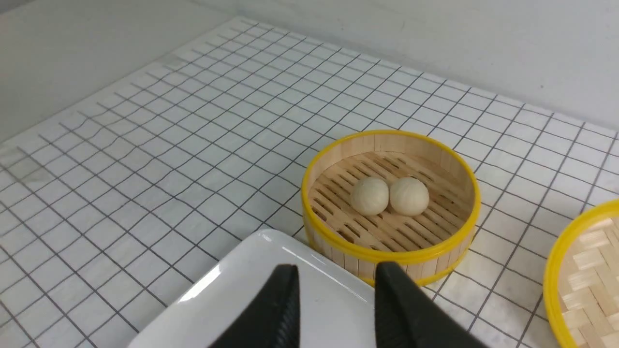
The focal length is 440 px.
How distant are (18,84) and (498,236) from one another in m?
0.840

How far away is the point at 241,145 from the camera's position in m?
0.732

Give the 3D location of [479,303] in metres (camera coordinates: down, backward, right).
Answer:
(0.138, -0.498, 0.182)

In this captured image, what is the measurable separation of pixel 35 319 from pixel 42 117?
0.463m

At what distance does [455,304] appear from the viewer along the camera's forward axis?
50.0 centimetres

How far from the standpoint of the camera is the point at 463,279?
1.710ft

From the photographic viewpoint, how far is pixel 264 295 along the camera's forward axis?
0.316ft

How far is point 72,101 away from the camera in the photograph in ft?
2.899

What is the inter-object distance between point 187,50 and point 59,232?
0.534m

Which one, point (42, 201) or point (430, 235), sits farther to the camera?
point (42, 201)

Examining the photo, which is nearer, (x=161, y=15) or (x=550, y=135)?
(x=550, y=135)

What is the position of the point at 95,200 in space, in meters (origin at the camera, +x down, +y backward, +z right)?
(0.029, -0.664, -0.336)

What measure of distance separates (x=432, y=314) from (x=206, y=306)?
46.9 cm

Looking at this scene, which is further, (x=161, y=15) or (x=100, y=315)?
(x=161, y=15)

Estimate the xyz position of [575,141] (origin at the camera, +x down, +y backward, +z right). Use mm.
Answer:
(-63, -684, 397)

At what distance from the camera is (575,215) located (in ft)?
1.900

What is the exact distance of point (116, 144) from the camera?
2.501 feet

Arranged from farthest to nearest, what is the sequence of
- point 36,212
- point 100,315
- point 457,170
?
point 36,212, point 457,170, point 100,315

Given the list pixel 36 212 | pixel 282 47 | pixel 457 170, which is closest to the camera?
pixel 457 170

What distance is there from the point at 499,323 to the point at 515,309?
0.028 m

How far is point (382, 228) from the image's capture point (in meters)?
0.546

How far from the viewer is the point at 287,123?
2.522 feet

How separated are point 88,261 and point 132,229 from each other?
0.067 meters
